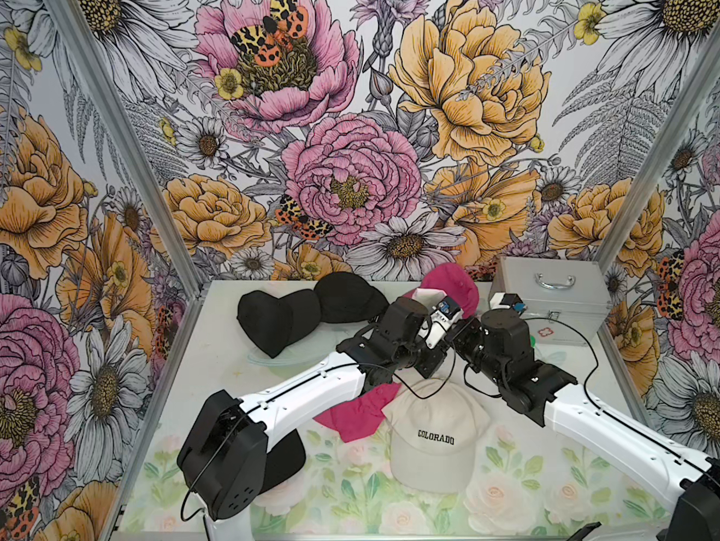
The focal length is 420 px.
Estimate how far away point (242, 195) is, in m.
1.049
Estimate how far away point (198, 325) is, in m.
1.145
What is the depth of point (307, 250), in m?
1.184
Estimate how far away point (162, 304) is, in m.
1.110
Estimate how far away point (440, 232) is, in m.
1.132
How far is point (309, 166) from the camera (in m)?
0.989
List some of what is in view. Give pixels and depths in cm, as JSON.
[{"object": "black cap", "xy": [252, 309], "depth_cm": 112.3}]
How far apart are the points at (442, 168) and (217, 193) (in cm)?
55.9
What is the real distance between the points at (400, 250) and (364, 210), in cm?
16.9
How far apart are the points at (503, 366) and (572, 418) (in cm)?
11.7
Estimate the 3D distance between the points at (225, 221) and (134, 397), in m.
0.493
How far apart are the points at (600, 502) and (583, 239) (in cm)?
68.6
